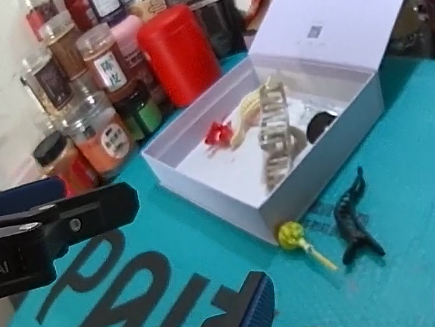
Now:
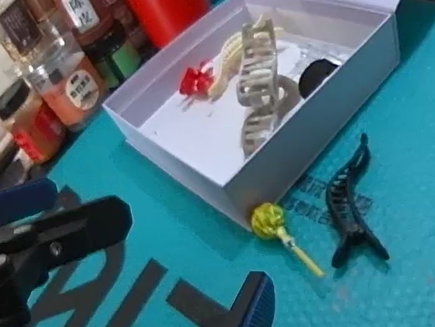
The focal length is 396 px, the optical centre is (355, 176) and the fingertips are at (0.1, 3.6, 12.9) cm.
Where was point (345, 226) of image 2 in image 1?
[350, 234]
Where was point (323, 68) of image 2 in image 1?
[324, 119]
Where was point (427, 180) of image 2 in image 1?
[410, 198]
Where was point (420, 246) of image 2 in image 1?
[407, 246]
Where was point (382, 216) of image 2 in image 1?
[377, 227]
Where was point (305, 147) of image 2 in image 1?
[315, 180]
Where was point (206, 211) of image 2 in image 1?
[237, 233]
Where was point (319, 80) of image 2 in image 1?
[322, 129]
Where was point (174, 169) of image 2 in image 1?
[207, 201]
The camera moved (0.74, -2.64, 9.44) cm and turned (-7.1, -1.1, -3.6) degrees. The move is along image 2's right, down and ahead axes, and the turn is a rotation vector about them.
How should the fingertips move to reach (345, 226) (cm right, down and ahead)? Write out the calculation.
In image 1: (350, 234)
Lens distortion: small
With the camera's turn undone = (350, 234) rotated by (7.1, 1.1, 3.6) degrees = (356, 184)
Parallax in y = 184 - 226 = -42 px
Pixels from centre = 184 - 176 = 8 px
Depth = (focal length · move down - pixels from centre · move ahead) / parallax = (396 · (-2.64) - 8 · 9.44) / (-42) = (-1045.44 - 75.52) / (-42) = -1120.96 / (-42) = 26.7 cm
Right of the camera = (x - centre x) · depth / focal length = (345 - 355) · 26.7 / 396 = -0.7 cm
Down from the camera = (y - centre y) · depth / focal length = (226 - 176) · 26.7 / 396 = 3.4 cm
Offset = (right, down, depth) - fingertips = (-0.7, 3.4, 26.7) - (0.1, 3.6, 12.9) = (-0.8, -0.2, 13.8) cm
Would closing now pinch that exact spot? no
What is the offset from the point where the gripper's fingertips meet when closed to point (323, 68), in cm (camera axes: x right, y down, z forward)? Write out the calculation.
In image 1: (324, 119)
Lens distortion: too large to triangulate
Depth by eye ≈ 33.3 cm
Right of the camera ≈ -2.8 cm
Down from the camera ≈ -9.3 cm
Offset = (right, down, depth) - fingertips = (-2.8, -9.3, 33.3) - (0.1, 3.6, 12.9) = (-2.9, -12.9, 20.4) cm
Would closing now pinch that exact spot? no
